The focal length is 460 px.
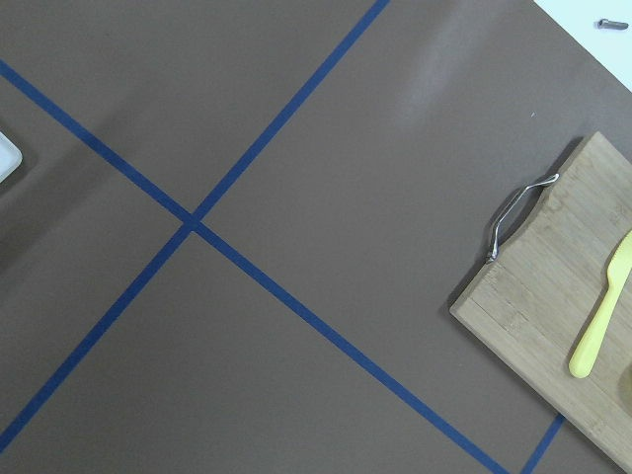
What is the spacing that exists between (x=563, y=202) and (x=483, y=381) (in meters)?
0.193

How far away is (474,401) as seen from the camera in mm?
442

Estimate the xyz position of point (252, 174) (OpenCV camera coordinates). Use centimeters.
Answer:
(-5.9, -6.0, 42.0)

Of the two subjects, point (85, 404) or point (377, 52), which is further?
point (377, 52)

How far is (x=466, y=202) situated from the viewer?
45.1 cm

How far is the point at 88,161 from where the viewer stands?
39.8 centimetres

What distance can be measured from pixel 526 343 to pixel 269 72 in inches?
13.92

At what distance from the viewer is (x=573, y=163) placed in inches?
18.01

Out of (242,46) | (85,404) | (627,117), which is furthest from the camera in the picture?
(627,117)

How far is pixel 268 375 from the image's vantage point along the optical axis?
41.2 centimetres

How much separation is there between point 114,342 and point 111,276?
0.186 feet

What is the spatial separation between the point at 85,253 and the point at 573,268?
17.89 inches

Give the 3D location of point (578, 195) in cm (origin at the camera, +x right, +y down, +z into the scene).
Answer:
(26.1, -4.5, 45.7)

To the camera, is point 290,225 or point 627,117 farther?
point 627,117

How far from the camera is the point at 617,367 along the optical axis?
17.84 inches

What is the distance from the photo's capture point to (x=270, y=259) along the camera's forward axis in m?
0.418

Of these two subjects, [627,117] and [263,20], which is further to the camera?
[627,117]

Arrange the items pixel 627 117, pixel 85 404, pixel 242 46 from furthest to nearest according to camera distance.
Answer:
pixel 627 117, pixel 242 46, pixel 85 404

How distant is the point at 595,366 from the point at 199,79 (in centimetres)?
46.7

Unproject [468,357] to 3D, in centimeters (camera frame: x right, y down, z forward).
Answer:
(14.7, 11.4, 44.3)

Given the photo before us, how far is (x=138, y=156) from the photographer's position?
1.329ft

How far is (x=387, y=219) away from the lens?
0.438 metres

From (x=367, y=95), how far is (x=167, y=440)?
14.28 inches
